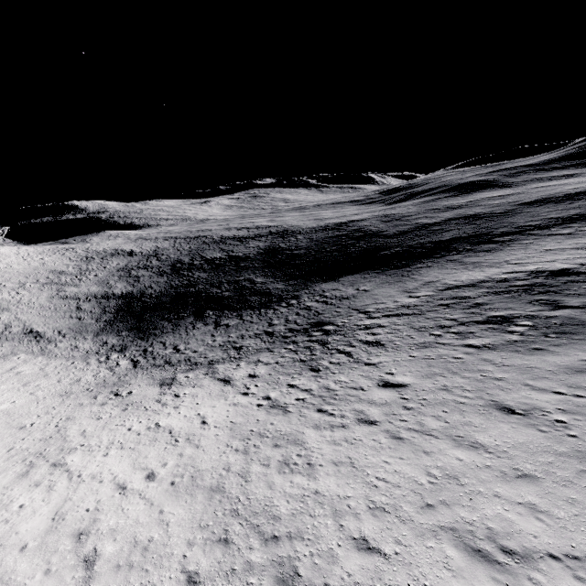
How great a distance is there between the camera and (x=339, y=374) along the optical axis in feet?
56.5

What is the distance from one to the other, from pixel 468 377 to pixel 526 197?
6055 centimetres

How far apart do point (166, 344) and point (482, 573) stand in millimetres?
35469

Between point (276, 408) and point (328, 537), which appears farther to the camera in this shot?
point (276, 408)

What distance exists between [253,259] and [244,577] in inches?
2307

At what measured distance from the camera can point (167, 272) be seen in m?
63.8

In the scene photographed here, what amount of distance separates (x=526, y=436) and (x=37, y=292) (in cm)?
7056

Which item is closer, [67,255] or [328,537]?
[328,537]

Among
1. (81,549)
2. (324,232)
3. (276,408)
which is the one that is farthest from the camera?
(324,232)

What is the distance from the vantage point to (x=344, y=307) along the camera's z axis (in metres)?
31.3

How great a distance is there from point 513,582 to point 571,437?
532 cm

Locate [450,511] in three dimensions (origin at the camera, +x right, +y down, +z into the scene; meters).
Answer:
(3.96, 5.51, 7.39)

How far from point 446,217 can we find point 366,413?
55109 mm

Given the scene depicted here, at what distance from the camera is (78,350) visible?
39125 millimetres

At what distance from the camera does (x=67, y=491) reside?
37.3ft

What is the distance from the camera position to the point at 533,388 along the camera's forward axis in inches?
452

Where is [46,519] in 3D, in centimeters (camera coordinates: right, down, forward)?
(-830, 763, 986)

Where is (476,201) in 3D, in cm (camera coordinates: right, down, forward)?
(4116, -2042, 6569)

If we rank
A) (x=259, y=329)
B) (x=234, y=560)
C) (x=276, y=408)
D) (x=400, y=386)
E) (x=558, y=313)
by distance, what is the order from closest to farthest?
(x=234, y=560), (x=400, y=386), (x=276, y=408), (x=558, y=313), (x=259, y=329)

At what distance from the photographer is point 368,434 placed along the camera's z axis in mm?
11188

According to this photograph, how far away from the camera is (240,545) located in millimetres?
7629

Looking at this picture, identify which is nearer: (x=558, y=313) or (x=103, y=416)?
(x=558, y=313)

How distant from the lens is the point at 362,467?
9547mm
